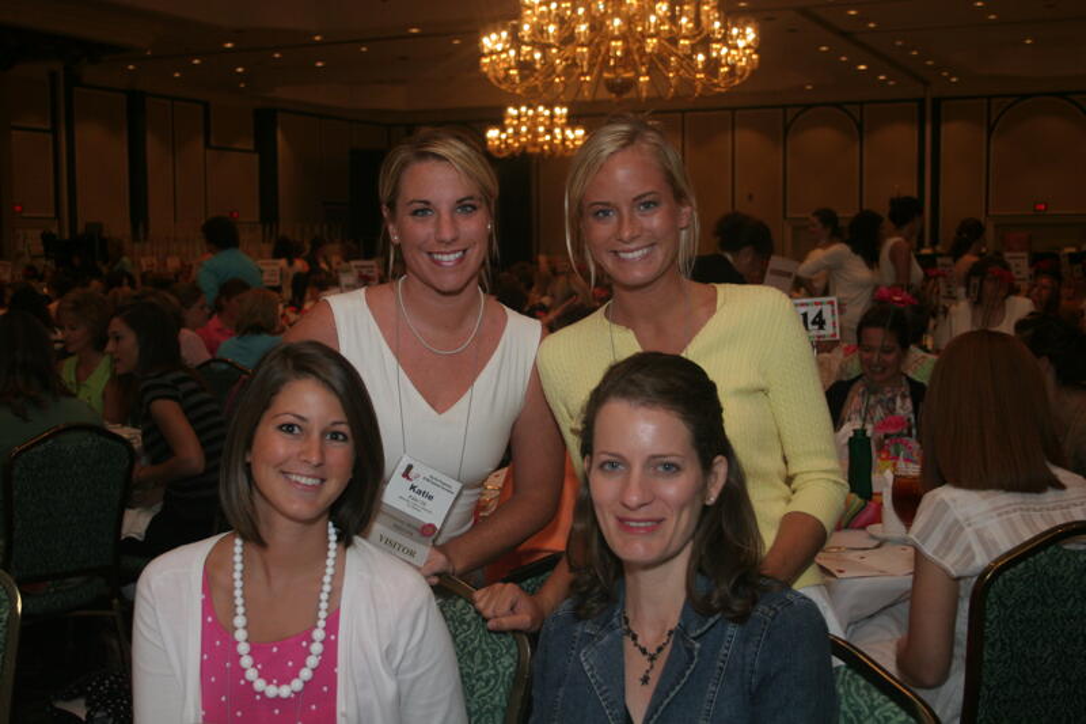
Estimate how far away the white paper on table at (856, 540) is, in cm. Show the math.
Edges: (824, 546), (882, 543)
Real size ≈ 16.6 cm
Apparent size = √((882 − 824)² + (546 − 543)²) = 58 px
Focal length ≈ 1150 px
Depth = focal length × real size ÷ apparent size = 1150 × 16.6 ÷ 58 = 329.1 cm
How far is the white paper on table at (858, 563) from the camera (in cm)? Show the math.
Edges: (815, 561), (914, 557)
Real size ≈ 26.0 cm
Apparent size = √((914 − 815)² + (561 − 557)²) = 99 px
Depth = focal length × real size ÷ apparent size = 1150 × 26.0 ÷ 99 = 302.0 cm
